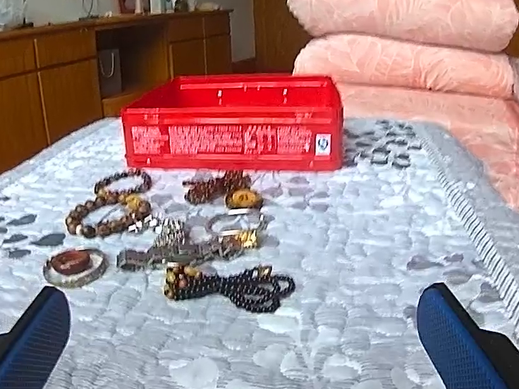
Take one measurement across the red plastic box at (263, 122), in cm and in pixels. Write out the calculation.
Actual span ≈ 24.3 cm
Endpoints: (121, 122), (343, 122)
Span in pixels = 343 - 121 = 222 px
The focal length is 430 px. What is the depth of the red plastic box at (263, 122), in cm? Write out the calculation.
Distance = focal length × actual span / span in pixels = 430 × 24.3 / 222 = 47.1 cm
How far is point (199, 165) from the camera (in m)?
0.479
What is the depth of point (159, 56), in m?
2.609
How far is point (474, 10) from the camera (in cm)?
96.2
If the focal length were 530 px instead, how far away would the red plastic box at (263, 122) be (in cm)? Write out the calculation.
Distance = focal length × actual span / span in pixels = 530 × 24.3 / 222 = 58.0 cm
